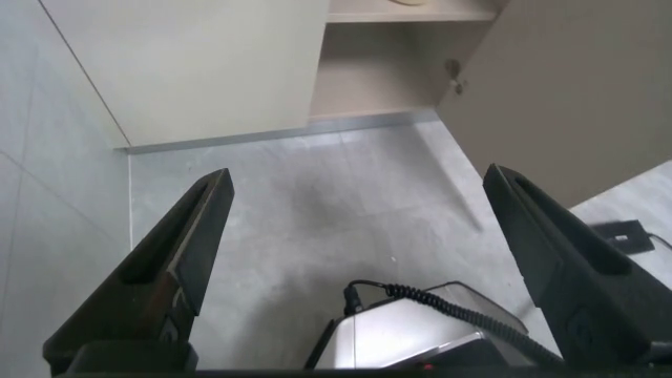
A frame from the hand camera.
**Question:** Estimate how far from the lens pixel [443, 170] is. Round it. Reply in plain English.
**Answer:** Pixel [443, 170] sits 1.03 metres from the camera.

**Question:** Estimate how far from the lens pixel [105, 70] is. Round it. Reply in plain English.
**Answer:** Pixel [105, 70] sits 0.56 metres from the camera.

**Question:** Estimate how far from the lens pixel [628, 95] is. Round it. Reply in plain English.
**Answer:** Pixel [628, 95] sits 0.52 metres from the camera.

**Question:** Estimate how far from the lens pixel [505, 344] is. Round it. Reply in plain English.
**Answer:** Pixel [505, 344] sits 0.59 metres from the camera.

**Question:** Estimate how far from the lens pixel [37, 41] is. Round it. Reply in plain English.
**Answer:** Pixel [37, 41] sits 0.47 metres from the camera.

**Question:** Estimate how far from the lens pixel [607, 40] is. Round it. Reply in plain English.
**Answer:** Pixel [607, 40] sits 0.52 metres from the camera.

